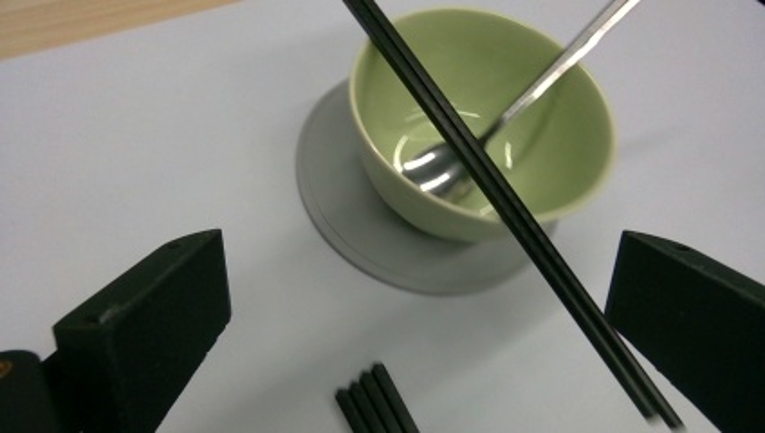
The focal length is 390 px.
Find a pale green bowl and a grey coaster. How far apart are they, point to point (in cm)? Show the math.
Pale green bowl: at (482, 53), depth ≈ 21.2 cm
Grey coaster: at (428, 266), depth ≈ 20.4 cm
Gap across the image ≈ 11.9 cm
Depth gap = 21.2 − 20.4 = 0.8 cm
Straight-line distance = √(gap across the image² + depth gap²) = √(11.9² + 0.8²) = 11.9 cm
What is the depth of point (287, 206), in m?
0.21
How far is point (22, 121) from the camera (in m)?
0.21
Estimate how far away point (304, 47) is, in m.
0.27
